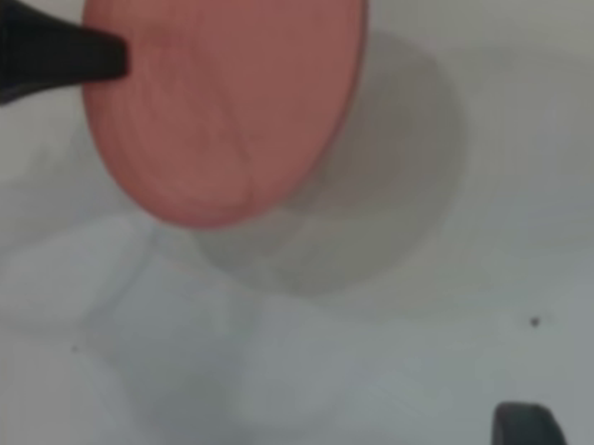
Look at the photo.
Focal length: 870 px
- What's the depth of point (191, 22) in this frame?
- 0.495 m.
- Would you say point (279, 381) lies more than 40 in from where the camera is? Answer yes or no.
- No.
